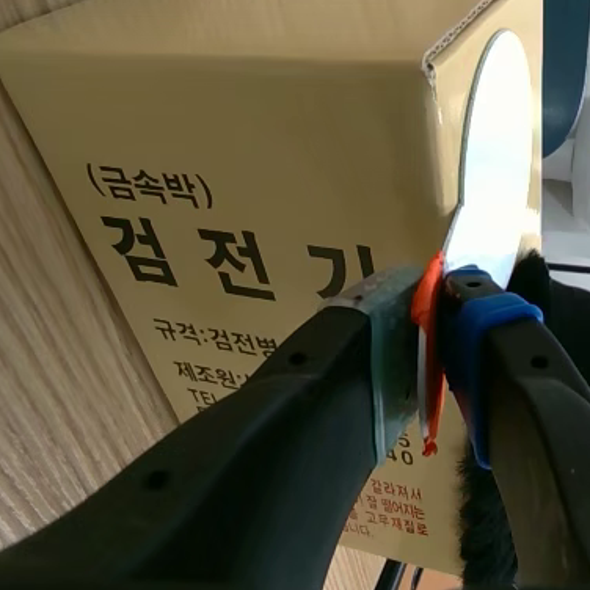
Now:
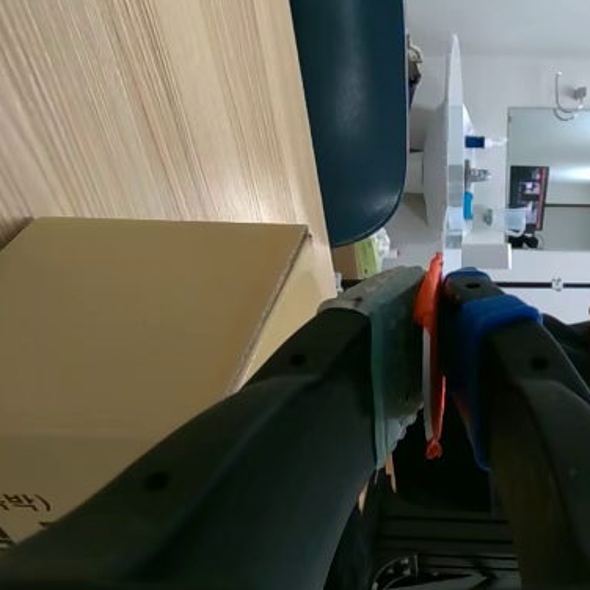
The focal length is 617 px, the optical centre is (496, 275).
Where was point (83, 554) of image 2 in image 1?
on the gripper
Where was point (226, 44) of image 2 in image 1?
out of view
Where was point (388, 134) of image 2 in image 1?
[570, 45]
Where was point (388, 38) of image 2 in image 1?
out of view
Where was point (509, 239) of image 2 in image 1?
out of view
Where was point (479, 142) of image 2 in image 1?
out of view
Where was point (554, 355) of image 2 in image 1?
on the gripper
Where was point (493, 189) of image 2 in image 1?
out of view
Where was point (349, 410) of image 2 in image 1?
on the gripper
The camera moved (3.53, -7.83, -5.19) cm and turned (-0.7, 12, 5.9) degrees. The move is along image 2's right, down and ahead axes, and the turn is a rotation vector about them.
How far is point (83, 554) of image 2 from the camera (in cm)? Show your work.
In image 1: it moves with the camera, so can't triangulate
Depth ≈ 5.3 cm
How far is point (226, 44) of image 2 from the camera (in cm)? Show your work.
In image 1: out of view, so can't triangulate
Depth ≈ 37.0 cm
